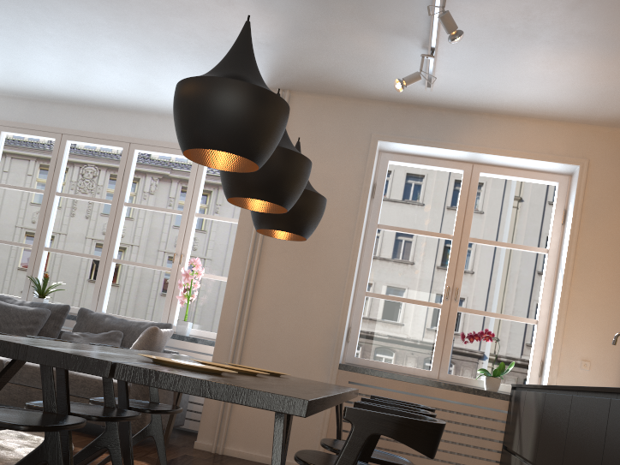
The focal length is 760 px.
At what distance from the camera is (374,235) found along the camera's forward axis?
5854 mm

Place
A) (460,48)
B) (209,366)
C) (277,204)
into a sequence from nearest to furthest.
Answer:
(209,366) < (277,204) < (460,48)

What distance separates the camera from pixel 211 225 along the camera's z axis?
62.2 m

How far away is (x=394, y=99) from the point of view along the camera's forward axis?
5717 mm

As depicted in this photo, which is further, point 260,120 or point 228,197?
point 228,197

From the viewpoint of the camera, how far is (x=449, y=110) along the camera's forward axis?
18.8 feet

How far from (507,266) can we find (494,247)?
312 centimetres

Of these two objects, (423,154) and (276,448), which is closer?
(276,448)

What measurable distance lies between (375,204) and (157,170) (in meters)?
59.8

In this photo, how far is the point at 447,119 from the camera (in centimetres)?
573

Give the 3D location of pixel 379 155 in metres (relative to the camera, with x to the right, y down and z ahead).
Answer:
(0.54, -0.59, 5.99)

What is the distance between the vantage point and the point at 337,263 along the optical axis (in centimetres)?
561

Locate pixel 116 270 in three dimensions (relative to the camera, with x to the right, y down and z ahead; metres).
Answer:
(-16.21, 3.14, 62.61)

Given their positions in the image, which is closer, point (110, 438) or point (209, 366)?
point (209, 366)

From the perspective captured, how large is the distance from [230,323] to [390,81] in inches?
81.9

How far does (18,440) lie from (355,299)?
265 cm

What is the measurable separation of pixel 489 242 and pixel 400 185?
5289 centimetres

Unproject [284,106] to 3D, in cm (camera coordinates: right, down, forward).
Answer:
(-9, -43, 263)

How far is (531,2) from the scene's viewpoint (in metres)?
4.05

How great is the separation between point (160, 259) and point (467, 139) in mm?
58260

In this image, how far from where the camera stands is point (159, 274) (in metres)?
62.0

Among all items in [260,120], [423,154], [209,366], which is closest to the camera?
[260,120]

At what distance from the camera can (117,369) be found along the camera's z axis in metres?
2.01
